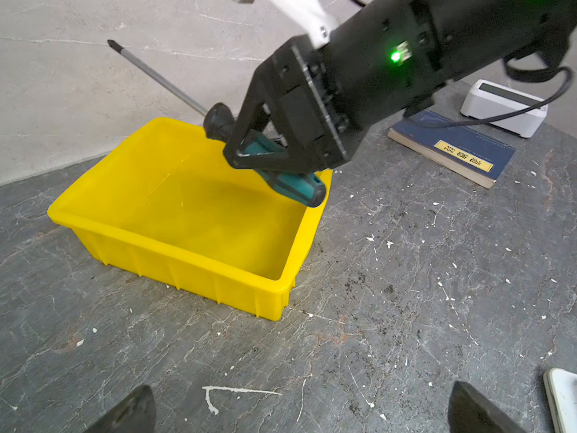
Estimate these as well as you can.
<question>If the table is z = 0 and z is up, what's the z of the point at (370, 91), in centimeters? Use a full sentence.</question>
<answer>Relative to the table, the height of the point at (370, 91) is 21.0 cm.</answer>
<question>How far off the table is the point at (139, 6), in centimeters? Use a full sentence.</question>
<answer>The point at (139, 6) is 16.1 cm above the table.</answer>
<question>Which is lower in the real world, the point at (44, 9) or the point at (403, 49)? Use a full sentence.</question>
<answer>The one that's lower is the point at (44, 9).</answer>
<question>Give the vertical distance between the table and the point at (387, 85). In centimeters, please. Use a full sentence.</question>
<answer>Relative to the table, the height of the point at (387, 85) is 21.5 cm.</answer>
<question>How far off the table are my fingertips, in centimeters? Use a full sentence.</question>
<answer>The tool tip's height over the table is 18.3 cm.</answer>
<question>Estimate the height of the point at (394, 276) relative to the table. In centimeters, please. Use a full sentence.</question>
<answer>The point at (394, 276) is 0.0 cm above the table.</answer>
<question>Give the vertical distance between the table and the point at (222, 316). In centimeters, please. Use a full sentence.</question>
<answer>Measured up from the table, the point at (222, 316) is at 0.0 cm.</answer>
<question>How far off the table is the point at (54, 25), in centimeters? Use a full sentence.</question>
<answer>Relative to the table, the height of the point at (54, 25) is 15.2 cm.</answer>
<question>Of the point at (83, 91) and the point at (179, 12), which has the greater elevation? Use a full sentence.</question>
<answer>The one that's higher is the point at (179, 12).</answer>
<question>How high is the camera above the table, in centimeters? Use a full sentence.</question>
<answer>The lens's height over the table is 28.7 cm.</answer>
